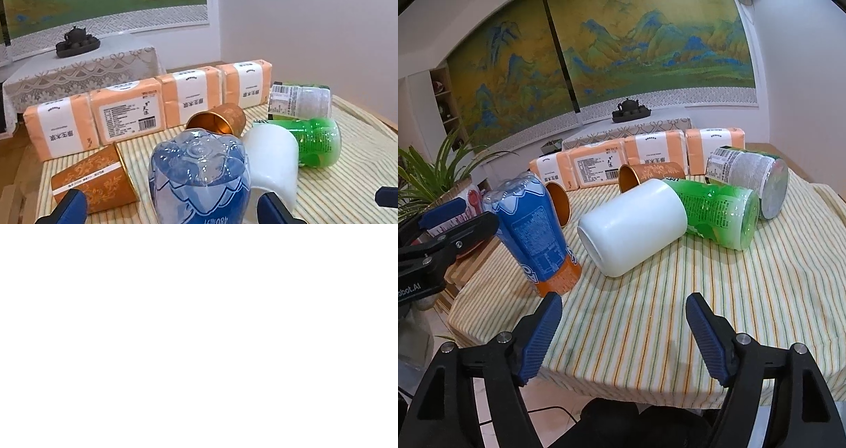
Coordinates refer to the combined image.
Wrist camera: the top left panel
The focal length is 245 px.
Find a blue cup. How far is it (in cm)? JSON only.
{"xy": [199, 210], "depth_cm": 12.6}
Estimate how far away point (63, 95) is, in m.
0.98
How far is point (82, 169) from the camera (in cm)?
24.1
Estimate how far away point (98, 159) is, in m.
0.25
